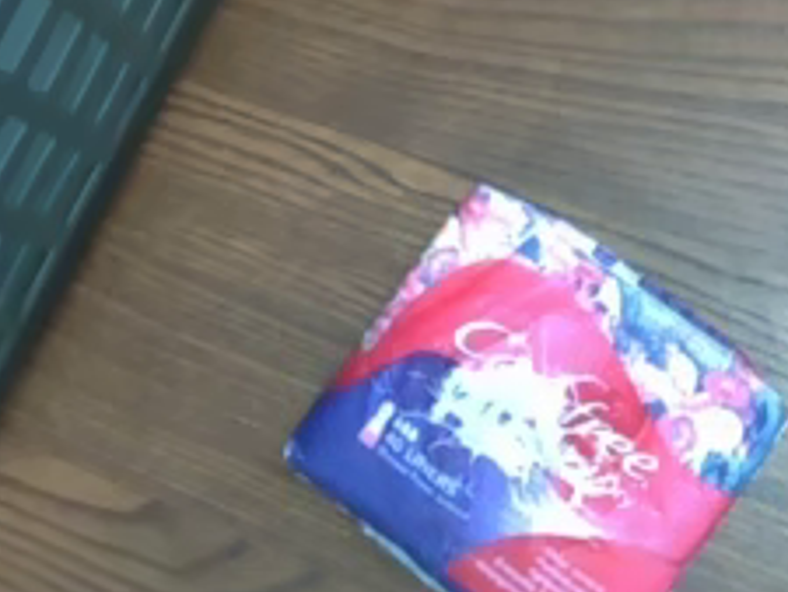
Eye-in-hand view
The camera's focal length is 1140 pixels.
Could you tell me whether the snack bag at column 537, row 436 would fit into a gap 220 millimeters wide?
yes

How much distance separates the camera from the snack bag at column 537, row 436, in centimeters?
36.9

